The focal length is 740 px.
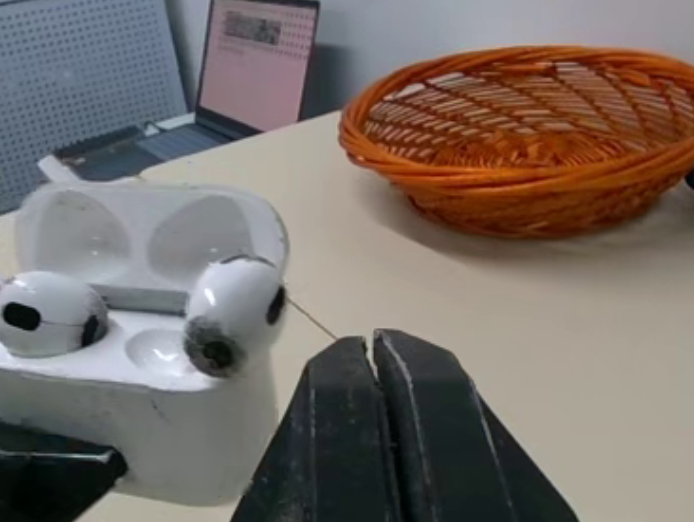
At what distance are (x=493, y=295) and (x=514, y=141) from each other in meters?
0.222

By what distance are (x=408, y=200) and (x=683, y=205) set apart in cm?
20.7

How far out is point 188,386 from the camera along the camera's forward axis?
125mm

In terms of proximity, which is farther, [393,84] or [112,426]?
[393,84]

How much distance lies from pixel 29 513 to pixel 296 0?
98.2cm

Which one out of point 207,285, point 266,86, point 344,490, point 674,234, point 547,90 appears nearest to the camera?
point 344,490

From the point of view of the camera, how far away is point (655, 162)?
0.473 m

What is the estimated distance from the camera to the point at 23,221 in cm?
14.0

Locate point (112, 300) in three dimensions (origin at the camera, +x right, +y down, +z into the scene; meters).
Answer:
(-0.045, 0.008, 0.141)

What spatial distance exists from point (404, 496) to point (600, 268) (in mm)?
462

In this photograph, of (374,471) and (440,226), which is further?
(440,226)

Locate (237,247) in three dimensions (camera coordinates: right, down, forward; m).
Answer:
(-0.020, -0.002, 0.135)

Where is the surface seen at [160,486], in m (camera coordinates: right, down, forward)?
(-0.035, 0.042, 0.135)

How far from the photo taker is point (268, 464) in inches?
2.74

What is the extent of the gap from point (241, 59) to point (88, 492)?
3.540ft

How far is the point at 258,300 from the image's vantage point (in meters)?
0.125

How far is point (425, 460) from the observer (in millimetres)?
67

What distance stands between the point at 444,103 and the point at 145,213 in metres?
0.579

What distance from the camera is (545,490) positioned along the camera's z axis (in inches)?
2.64

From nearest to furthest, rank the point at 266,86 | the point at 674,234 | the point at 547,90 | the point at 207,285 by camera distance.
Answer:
the point at 207,285 → the point at 674,234 → the point at 547,90 → the point at 266,86

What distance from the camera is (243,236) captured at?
135 millimetres

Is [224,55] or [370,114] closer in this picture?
[370,114]

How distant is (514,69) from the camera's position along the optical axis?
0.682 meters
